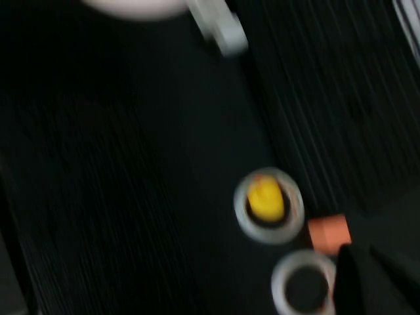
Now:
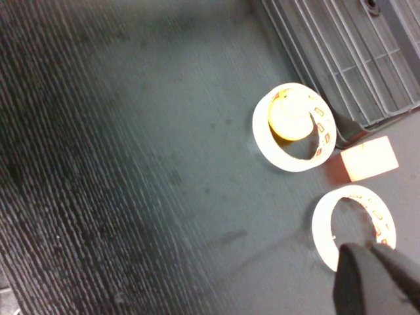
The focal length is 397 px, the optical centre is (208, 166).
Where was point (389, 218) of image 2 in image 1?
hidden
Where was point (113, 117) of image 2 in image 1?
[125, 194]
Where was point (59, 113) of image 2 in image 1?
[87, 191]
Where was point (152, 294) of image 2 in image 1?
out of view
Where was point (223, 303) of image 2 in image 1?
out of view
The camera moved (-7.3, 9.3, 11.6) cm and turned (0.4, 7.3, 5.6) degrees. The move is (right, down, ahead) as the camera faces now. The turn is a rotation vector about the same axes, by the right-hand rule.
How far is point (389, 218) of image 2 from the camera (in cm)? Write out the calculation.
Match in image 1: hidden, so can't triangulate
Estimated depth ≈ 42.9 cm
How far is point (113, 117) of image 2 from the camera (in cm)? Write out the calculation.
Match in image 1: (125, 194)
Lens distortion: small
Corrected for the turn = (125, 194) rotated by (-0.4, -7.3, -5.6) degrees = (74, 209)
Shift in y = 209 - 117 = 92 px
Pixels from centre = 209 - 166 = 43 px
Depth = (focal length * move down - pixels from centre * move ahead) / shift = (397 * 9.3 - 43 * 11.6) / 92 = (3692.1 - 498.8) / 92 = 3193.3 / 92 = 34.7 cm
